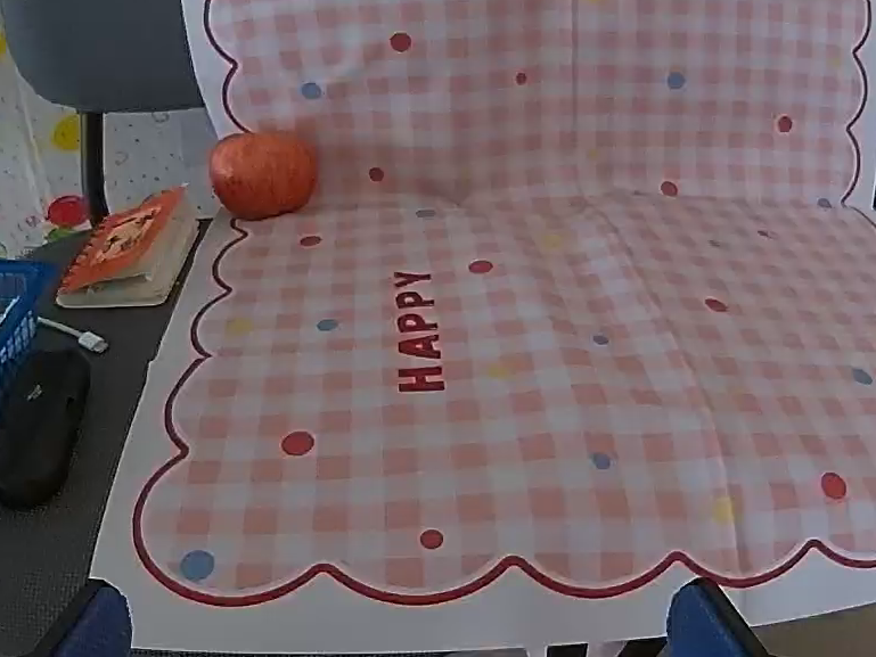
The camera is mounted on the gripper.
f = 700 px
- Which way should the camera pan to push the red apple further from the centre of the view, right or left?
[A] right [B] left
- A
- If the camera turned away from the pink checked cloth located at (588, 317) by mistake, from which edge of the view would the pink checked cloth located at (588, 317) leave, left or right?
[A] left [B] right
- B
